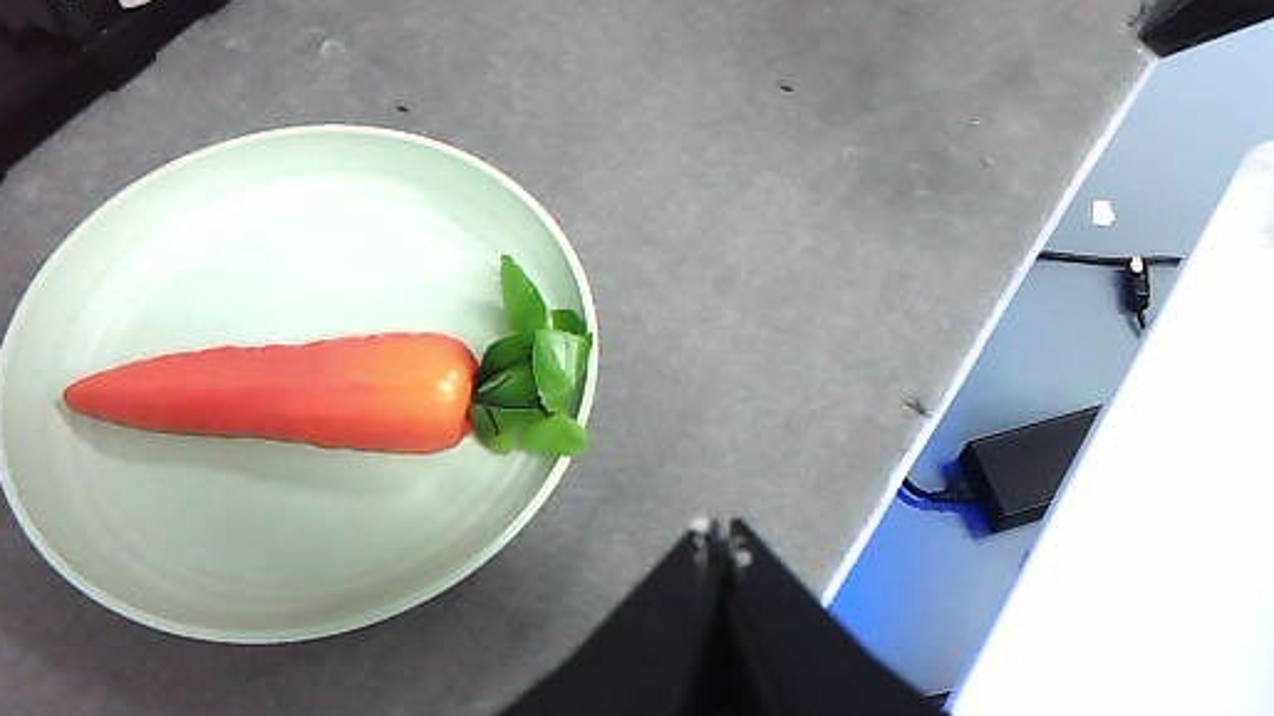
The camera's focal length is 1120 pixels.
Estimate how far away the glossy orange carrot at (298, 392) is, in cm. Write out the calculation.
Real size ≈ 13.8 cm
Endpoints: (65, 392), (472, 392)
Size in the image = 472 - 65 = 407 px
Depth = focal length * real size / size in the image = 1120 * 13.8 / 407 = 38.0 cm
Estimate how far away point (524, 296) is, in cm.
40.7
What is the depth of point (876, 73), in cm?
50.6
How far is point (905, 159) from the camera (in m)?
0.48
